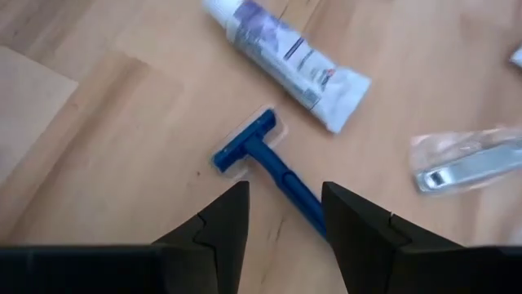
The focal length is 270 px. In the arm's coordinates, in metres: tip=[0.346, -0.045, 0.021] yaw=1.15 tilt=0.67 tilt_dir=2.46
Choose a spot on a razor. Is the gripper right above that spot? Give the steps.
Razor: pixel (273, 160)
Where the gripper would land: (271, 202)
Offset right in the picture ≈ -0.003 m
Offset up in the picture ≈ 0.018 m
Picture right, in the arm's axes = (cos(yaw), sin(yaw)) = (cos(1.15), sin(1.15)) = (0.408, 0.913)
Picture up, in the arm's axes = (-sin(yaw), cos(yaw)) = (-0.913, 0.408)
Move = offset right * picture right + offset up * picture up = -0.003 * (0.408, 0.913) + 0.018 * (-0.913, 0.408) = (-0.018, 0.005) m
New position = tip + move = (0.346, -0.045) + (-0.018, 0.005) = (0.328, -0.040) m
Distance to move = sqrt((-0.018)^2 + 0.005^2) = 0.019 m
Lined up (within 0.02 m)? 0.019 < 0.02, so yes
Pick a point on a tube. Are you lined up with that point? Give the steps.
Tube: pixel (284, 50)
Where the gripper would land: (271, 202)
Offset right in the picture ≈ 0.002 m
Offset up in the picture ≈ 0.076 m
Picture right, in the arm's axes = (cos(yaw), sin(yaw)) = (cos(1.15), sin(1.15)) = (0.408, 0.913)
Picture up, in the arm's axes = (-sin(yaw), cos(yaw)) = (-0.913, 0.408)
Move = offset right * picture right + offset up * picture up = 0.002 * (0.408, 0.913) + 0.076 * (-0.913, 0.408) = (-0.069, 0.033) m
New position = tip + move = (0.346, -0.045) + (-0.069, 0.033) = (0.277, -0.012) m
Distance to move = sqrt((-0.069)^2 + 0.033^2) = 0.076 m
Lined up (within 0.02 m)? 0.076 >= 0.02, so no
